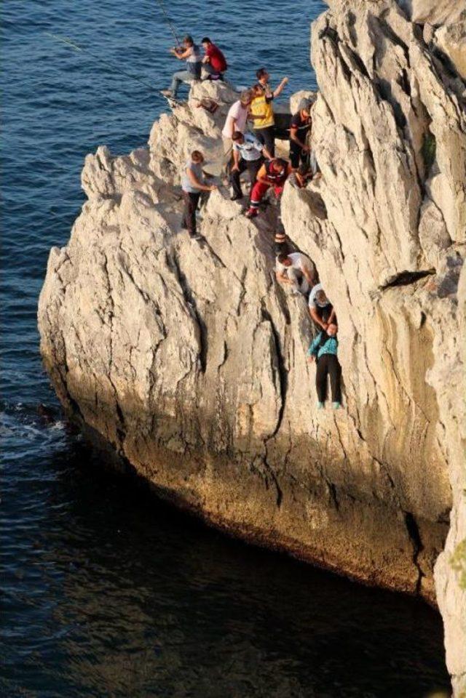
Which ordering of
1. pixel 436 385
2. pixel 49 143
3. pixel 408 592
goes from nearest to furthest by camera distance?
pixel 436 385, pixel 408 592, pixel 49 143

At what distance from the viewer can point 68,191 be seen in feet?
183

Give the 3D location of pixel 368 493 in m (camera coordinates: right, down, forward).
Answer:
(3.74, 3.99, 35.91)

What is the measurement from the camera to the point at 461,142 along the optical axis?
3114 centimetres

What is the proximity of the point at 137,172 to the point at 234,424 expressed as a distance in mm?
9409

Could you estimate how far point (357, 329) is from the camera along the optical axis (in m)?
34.1

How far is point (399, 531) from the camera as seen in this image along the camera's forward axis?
117ft

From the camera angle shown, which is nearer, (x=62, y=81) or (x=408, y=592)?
(x=408, y=592)

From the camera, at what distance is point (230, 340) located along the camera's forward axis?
1468 inches

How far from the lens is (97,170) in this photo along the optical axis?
4188cm

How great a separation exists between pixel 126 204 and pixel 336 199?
27.8 feet

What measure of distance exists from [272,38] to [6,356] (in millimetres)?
30309

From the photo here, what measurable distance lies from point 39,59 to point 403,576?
1605 inches

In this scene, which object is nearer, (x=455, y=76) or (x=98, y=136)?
(x=455, y=76)

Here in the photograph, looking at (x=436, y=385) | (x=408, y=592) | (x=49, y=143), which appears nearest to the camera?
(x=436, y=385)

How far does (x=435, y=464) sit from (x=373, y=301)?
4.71 m

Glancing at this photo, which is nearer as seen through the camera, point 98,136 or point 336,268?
point 336,268

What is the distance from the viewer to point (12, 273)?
50.5m

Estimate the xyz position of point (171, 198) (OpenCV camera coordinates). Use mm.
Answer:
(-1906, -4681, 40344)

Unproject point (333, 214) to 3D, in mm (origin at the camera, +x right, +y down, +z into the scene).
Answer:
(2590, -3495, 33688)

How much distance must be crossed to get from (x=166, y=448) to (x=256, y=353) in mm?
4749

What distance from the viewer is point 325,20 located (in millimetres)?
33281

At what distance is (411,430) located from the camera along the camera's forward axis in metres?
33.9
